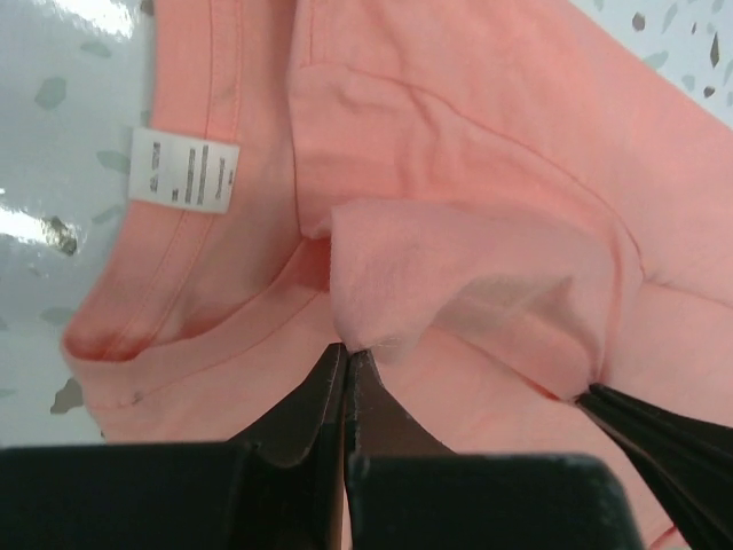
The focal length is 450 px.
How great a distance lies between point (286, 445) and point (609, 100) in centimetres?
25.1

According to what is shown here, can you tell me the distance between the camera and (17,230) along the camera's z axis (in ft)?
0.481

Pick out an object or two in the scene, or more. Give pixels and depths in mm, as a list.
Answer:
- white neck label (184,170): 161 mm

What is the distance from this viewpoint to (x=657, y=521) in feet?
1.375

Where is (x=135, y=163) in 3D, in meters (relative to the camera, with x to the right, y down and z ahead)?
(-0.083, -0.040, 0.154)

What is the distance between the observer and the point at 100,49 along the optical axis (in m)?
0.142

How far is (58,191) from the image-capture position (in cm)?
14.8

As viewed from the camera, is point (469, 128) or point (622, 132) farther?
point (622, 132)

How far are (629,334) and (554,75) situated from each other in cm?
18.8

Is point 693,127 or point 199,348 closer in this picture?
point 199,348

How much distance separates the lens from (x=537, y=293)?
189mm

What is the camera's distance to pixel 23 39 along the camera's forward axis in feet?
0.439

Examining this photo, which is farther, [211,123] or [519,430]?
[519,430]

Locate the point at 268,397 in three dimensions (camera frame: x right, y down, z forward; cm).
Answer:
(-4.8, 5.4, 20.4)

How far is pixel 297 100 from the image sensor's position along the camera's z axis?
0.172m

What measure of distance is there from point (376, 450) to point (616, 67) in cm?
26.8

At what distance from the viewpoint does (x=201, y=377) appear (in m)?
0.188

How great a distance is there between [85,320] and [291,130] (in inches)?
4.13
